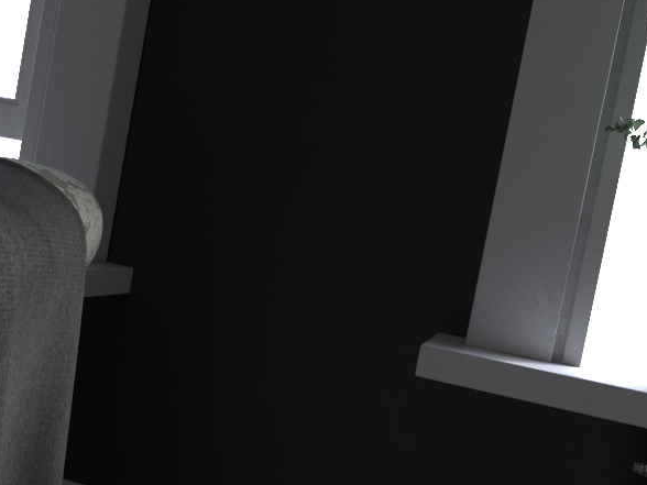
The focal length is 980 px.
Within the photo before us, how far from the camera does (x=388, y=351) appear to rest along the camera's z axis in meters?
2.31

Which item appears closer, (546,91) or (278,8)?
(546,91)

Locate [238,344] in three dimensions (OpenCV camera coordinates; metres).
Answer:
(-0.21, 0.25, 2.40)

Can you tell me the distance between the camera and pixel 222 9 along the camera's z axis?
2414mm

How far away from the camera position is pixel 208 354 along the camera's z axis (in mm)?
2414

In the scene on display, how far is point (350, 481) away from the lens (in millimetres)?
2328

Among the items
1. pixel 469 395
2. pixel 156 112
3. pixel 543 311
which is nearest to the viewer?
pixel 543 311

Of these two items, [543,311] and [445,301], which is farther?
[445,301]

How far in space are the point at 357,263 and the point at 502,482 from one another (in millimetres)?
600

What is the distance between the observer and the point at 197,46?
2.43 meters

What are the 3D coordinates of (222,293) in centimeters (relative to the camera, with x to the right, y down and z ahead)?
(-25, 13, 241)

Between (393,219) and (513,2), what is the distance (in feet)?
1.82

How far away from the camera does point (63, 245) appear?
54.2 inches

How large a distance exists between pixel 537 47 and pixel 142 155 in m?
0.99

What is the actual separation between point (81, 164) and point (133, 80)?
26 centimetres

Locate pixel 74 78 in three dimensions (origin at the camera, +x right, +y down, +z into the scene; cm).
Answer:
(-61, -40, 235)

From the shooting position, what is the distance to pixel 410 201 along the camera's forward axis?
2.30m

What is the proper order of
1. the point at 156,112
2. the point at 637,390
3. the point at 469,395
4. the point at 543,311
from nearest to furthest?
the point at 637,390
the point at 543,311
the point at 469,395
the point at 156,112

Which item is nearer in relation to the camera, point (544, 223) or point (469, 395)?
point (544, 223)

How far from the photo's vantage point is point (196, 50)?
2.43 metres

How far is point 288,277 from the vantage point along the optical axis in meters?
2.37

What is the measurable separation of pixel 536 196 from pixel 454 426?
0.57m

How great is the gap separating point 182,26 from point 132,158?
0.35 meters
